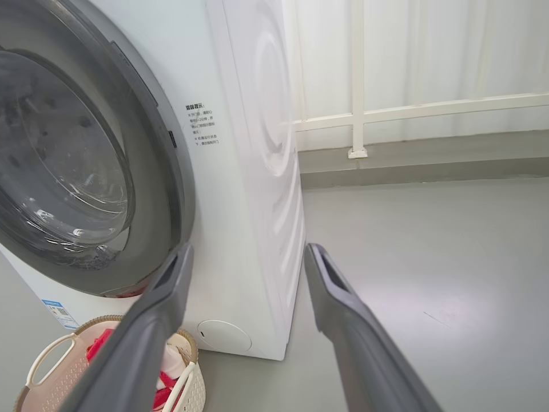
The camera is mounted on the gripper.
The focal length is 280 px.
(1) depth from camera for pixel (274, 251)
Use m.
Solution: I'd estimate 0.485 m.
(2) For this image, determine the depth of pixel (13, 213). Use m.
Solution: About 0.440 m from the camera.
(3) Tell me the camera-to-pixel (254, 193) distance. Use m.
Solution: 0.380 m or so.
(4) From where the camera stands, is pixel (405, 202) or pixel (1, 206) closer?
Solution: Pixel (1, 206), by the look of it.
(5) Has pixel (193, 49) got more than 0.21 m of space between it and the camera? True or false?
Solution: true
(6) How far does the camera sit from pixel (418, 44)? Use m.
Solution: Somewhere near 1.040 m.
